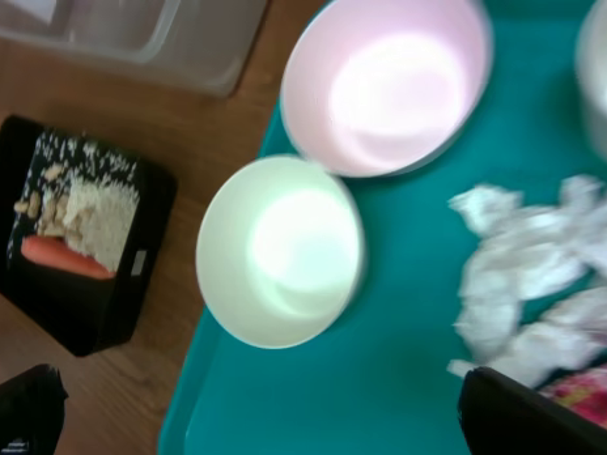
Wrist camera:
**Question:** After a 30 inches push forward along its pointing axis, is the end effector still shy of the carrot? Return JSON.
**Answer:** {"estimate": false}

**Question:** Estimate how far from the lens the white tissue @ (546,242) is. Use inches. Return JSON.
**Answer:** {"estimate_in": 8.0}

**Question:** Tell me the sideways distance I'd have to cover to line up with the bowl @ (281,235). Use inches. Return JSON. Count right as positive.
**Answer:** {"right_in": 0.5}

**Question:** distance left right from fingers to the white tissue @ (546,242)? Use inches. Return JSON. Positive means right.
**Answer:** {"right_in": 5.4}

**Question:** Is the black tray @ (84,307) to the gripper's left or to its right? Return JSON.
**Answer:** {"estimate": "left"}

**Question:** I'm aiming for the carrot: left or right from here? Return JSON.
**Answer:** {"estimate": "left"}

